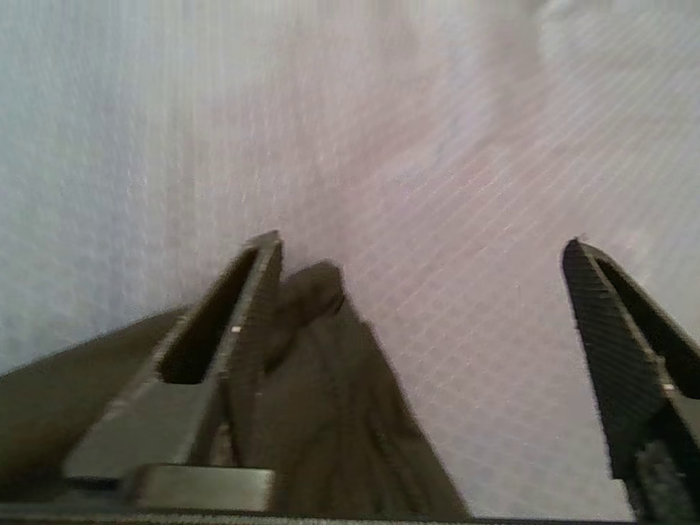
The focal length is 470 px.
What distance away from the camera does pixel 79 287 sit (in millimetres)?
186

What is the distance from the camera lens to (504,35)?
28.9cm

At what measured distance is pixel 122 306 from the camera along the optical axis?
185mm

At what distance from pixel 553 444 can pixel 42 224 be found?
226mm

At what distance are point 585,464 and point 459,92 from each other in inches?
7.87

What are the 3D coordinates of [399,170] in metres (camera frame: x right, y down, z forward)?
(0.025, -0.046, 0.234)

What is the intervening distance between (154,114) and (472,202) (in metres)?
0.158

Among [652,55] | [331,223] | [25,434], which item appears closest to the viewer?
[25,434]

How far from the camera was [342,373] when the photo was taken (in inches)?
7.31

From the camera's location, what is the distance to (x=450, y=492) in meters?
0.175

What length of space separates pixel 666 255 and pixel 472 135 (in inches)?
4.79

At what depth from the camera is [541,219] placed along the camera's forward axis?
23.6 centimetres

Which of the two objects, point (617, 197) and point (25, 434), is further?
point (617, 197)

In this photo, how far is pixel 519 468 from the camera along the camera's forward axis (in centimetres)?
18.4

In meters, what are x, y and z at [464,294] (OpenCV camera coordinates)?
(0.053, 0.015, 0.212)

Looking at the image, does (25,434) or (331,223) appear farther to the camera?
(331,223)

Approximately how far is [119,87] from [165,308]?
0.380ft

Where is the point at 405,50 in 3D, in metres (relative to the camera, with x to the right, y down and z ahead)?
(0.032, -0.122, 0.269)

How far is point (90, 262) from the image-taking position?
0.627 ft

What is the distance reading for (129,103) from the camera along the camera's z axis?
0.226m

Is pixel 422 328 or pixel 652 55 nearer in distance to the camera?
pixel 422 328

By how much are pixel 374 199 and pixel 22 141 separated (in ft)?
0.504

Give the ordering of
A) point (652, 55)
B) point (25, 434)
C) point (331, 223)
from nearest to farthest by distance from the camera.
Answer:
point (25, 434) → point (331, 223) → point (652, 55)
